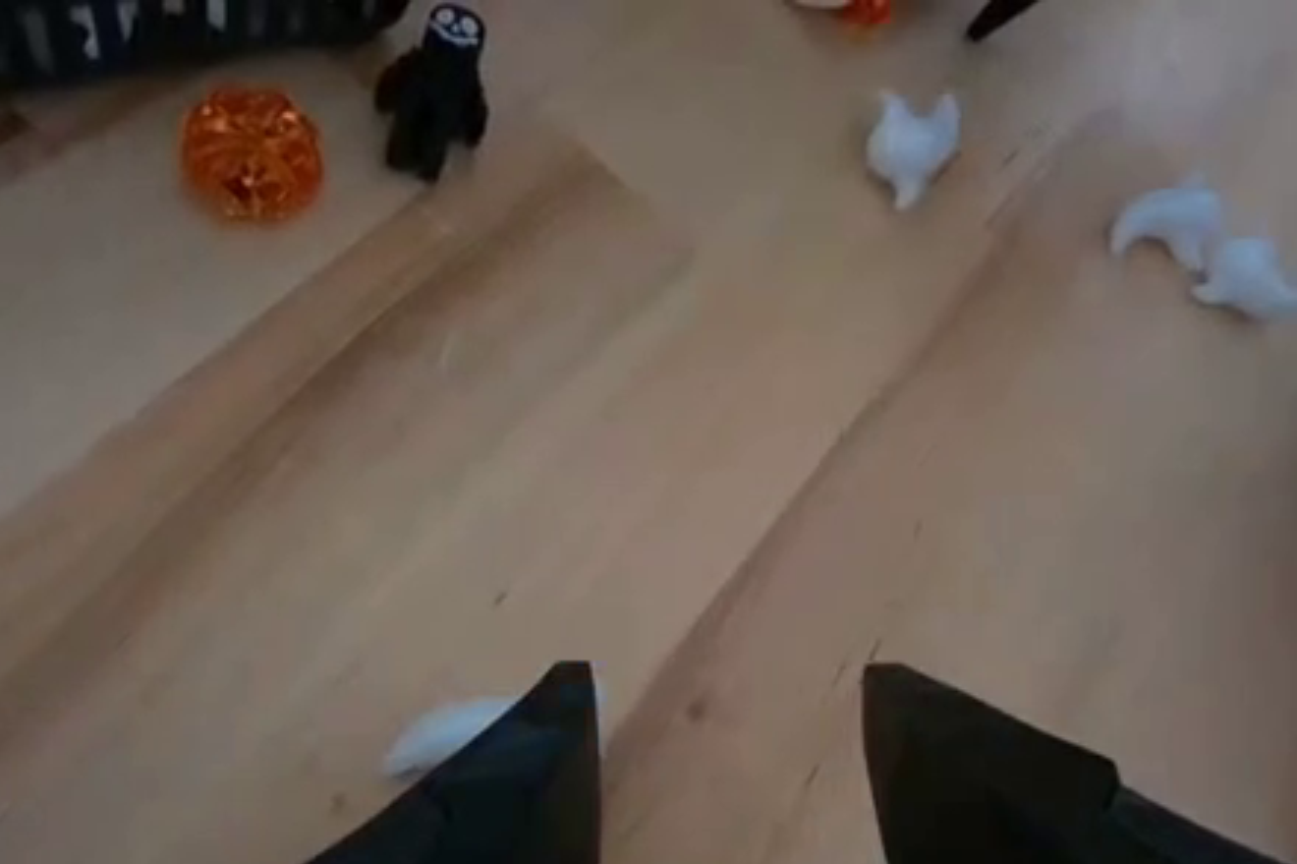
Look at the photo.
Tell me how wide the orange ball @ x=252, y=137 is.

2.3 centimeters

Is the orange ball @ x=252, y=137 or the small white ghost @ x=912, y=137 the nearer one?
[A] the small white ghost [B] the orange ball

B

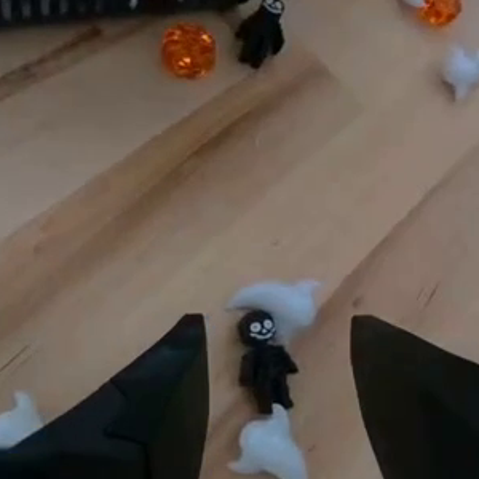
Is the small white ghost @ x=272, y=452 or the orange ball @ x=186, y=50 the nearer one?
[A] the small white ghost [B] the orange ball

A

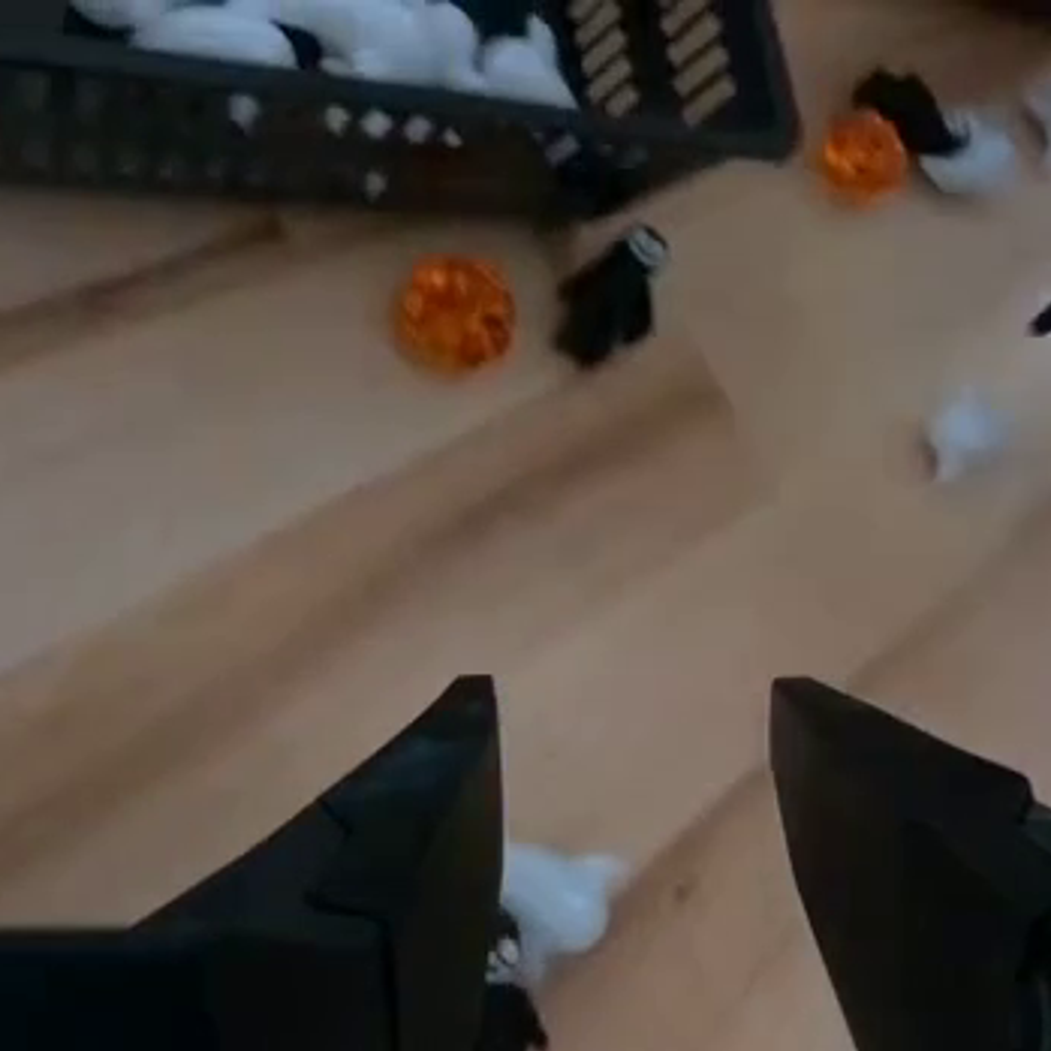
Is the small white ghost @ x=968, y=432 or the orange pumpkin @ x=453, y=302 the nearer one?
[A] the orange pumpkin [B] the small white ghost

A

